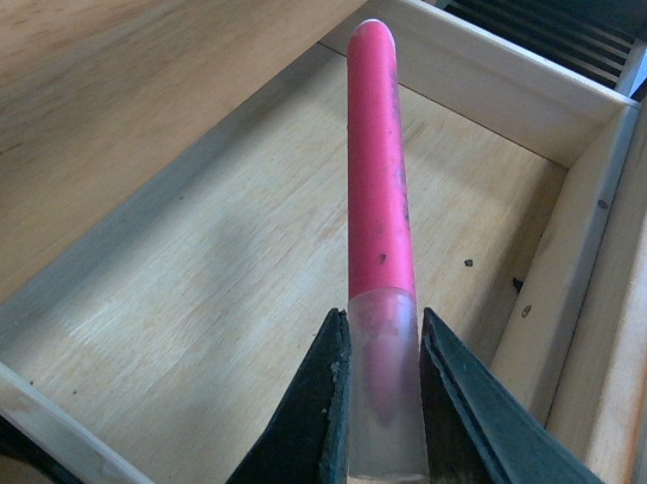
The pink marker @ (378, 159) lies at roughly 4.9 inches from the camera.
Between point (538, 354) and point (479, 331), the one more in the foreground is point (538, 354).
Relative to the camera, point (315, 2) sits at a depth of 8.1 inches.
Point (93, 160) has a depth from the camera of 5.2 inches.
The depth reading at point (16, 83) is 3.7 inches.
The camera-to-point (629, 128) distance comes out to 11.8 inches.
